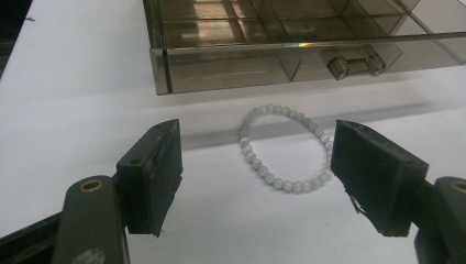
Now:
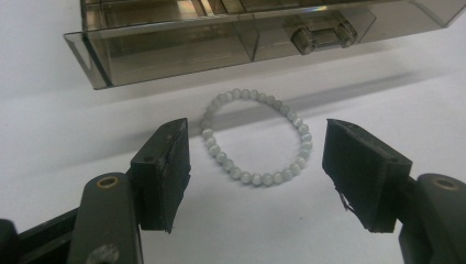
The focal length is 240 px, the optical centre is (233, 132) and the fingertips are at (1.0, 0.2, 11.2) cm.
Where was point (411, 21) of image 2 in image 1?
[432, 57]
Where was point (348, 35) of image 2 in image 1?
[378, 66]
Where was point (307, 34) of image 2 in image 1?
[342, 63]
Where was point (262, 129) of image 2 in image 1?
[292, 142]
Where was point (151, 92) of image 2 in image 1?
[194, 101]
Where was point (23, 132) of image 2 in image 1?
[84, 126]
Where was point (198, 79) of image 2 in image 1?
[235, 93]
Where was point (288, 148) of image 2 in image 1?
[316, 161]
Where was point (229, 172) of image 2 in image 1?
[263, 177]
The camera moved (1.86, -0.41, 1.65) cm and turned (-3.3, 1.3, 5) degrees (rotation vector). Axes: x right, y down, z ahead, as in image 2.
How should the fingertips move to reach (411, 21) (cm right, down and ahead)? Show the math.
Same point in image 1: (432, 57)
Lens distortion: small
Corrected for the turn = (432, 57) rotated by (3.3, -1.3, -5) degrees = (419, 26)
Parallax in x = 419 − 411 = 8 px, too small to triangulate
Estimated depth ≈ 14.3 cm
Right of the camera ≈ 10.8 cm
Down from the camera ≈ -6.7 cm
From the fingertips = (right, down, depth) − fingertips = (10.8, -6.7, 14.3) − (1.0, 0.2, 11.2) = (9.8, -6.9, 3.1) cm
Between the fingers? no
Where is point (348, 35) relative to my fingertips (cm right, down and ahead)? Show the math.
Same point in image 1: (378, 66)
Lens distortion: small
Corrected for the turn = (378, 66) rotated by (3.3, -1.3, -5) degrees = (366, 40)
Parallax in x = 366 − 348 = 18 px
Pixels from centre = 366 − 233 = 133 px
Depth = (focal length × move right − pixels from centre × move ahead) / parallax = (240 × 1.86 − 133 × 1.65) / 18 = (446.4 − 219.45) / 18 = 226.95 / 18 = 12.6 cm
Right of the camera ≈ 6.2 cm
Down from the camera ≈ -5.1 cm
From the fingertips = (right, down, depth) − fingertips = (6.2, -5.1, 12.6) − (1.0, 0.2, 11.2) = (5.2, -5.3, 1.4) cm
Between the fingers? no
